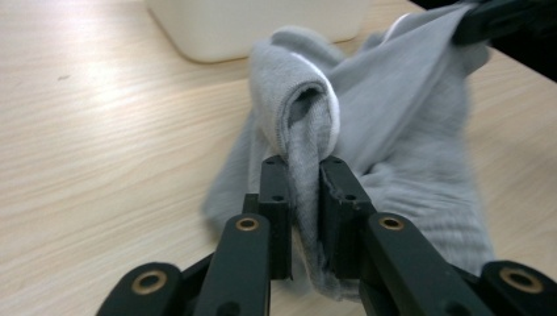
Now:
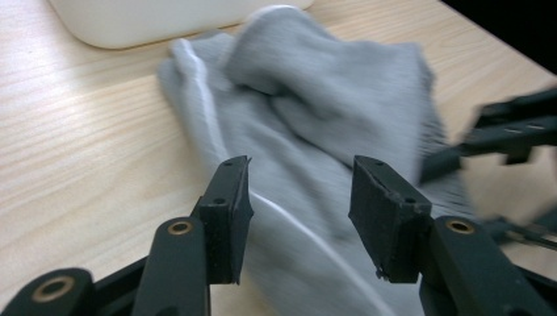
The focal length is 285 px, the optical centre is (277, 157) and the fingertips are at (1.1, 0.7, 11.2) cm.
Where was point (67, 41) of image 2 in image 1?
[174, 57]
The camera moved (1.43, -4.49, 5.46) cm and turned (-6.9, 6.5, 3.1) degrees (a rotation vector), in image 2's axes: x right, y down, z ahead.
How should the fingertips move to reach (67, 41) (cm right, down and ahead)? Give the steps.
Same point in image 1: (174, 57)
Lens distortion: small
Corrected for the turn = (174, 57) rotated by (6.9, -6.5, -3.1) degrees = (122, 17)
Shift in x = 122 − 67 = 55 px
Pixels from centre = 122 − 277 = -155 px
Depth = (focal length × move right − pixels from centre × move ahead) / shift = (285 × 1.43 − (-155) × 5.46) / 55 = (407.55 − (-846.3)) / 55 = 1253.85 / 55 = 22.8 cm
Right of the camera ≈ -17.0 cm
Down from the camera ≈ -9.3 cm
From the fingertips = (right, down, depth) − fingertips = (-17.0, -9.3, 22.8) − (1.1, 0.7, 11.2) = (-18.1, -10.0, 11.6) cm
Would closing now pinch that exact spot? no
